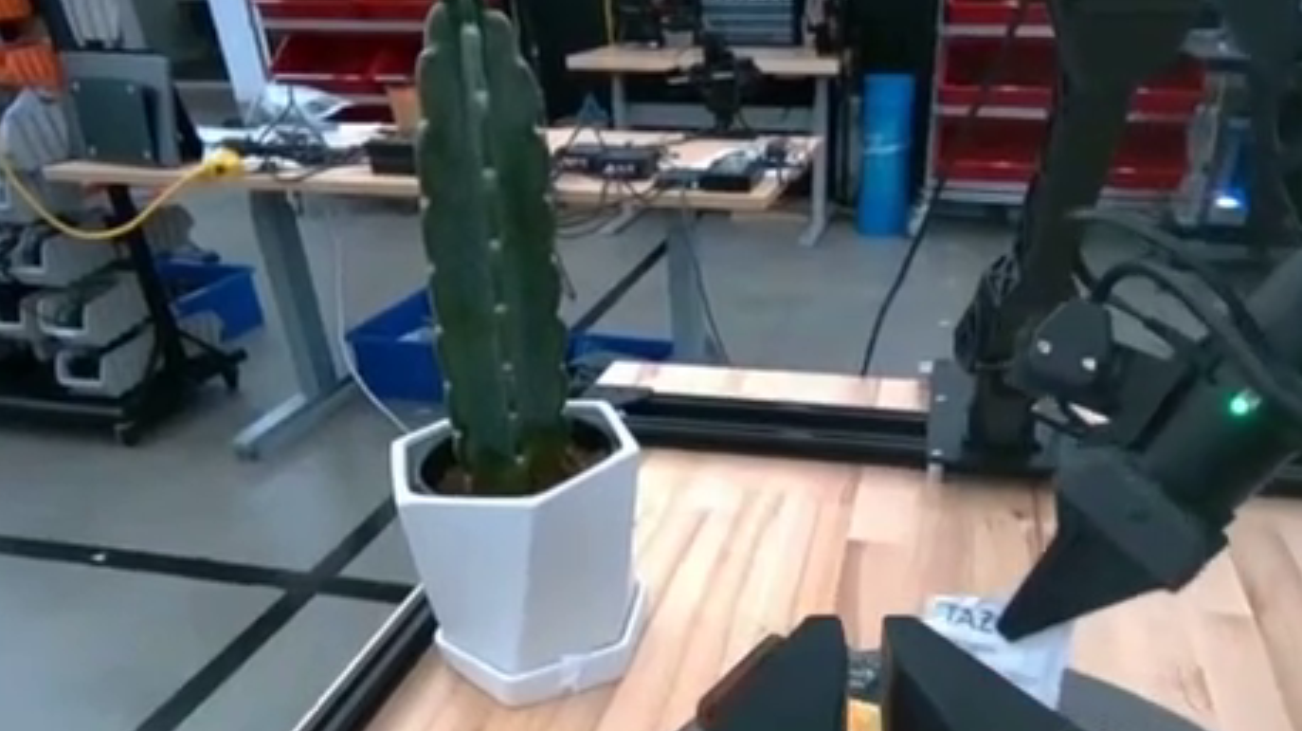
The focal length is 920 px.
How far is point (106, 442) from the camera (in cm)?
267.1
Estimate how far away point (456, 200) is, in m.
0.42
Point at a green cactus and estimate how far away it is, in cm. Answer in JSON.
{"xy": [484, 166], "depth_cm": 41.3}
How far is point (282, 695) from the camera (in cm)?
176.2
